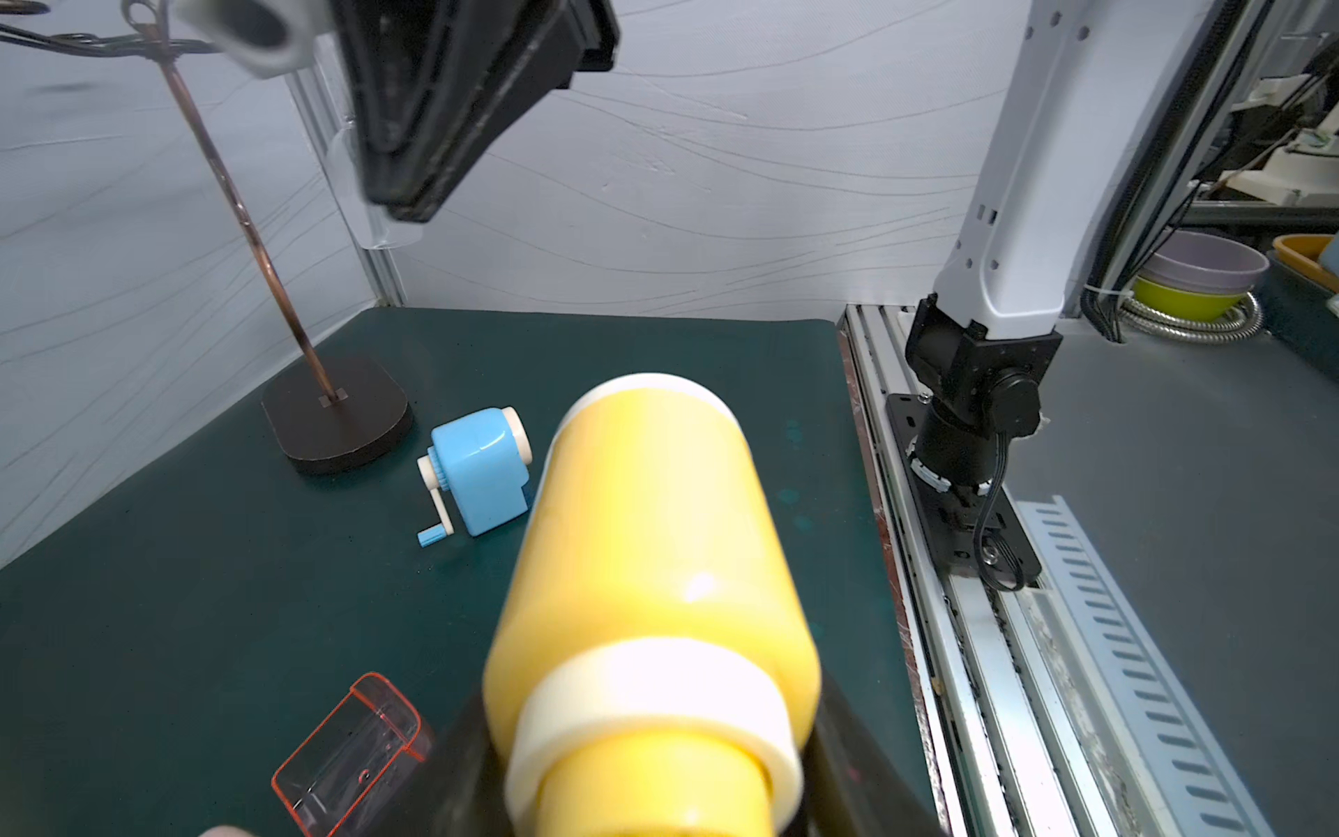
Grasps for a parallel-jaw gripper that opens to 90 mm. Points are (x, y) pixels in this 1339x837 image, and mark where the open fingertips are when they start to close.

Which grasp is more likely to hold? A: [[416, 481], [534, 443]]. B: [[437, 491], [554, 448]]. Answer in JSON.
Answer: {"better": "A", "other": "slips"}

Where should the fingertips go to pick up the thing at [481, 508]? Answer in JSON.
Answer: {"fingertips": [[416, 481], [535, 448]]}

